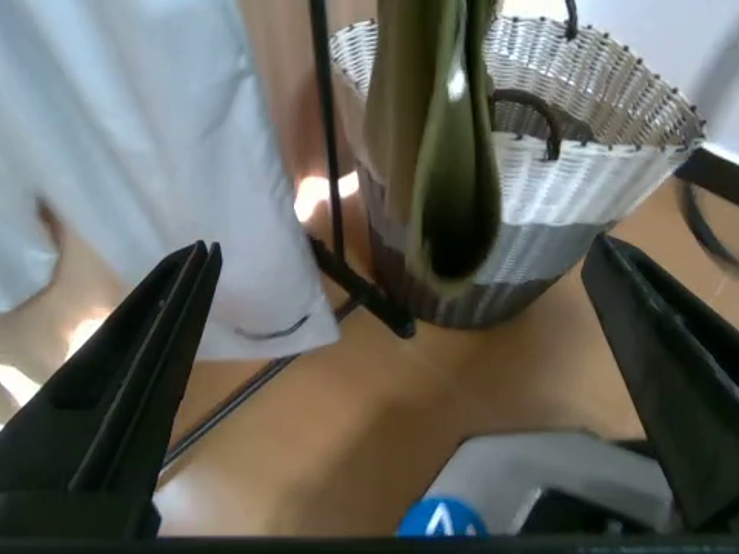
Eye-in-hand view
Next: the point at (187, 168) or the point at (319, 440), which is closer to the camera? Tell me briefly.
That's the point at (187, 168).

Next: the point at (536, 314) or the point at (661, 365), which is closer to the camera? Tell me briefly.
That's the point at (661, 365).

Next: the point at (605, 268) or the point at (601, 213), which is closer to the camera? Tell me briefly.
That's the point at (605, 268).

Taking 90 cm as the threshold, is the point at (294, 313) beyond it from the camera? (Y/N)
N

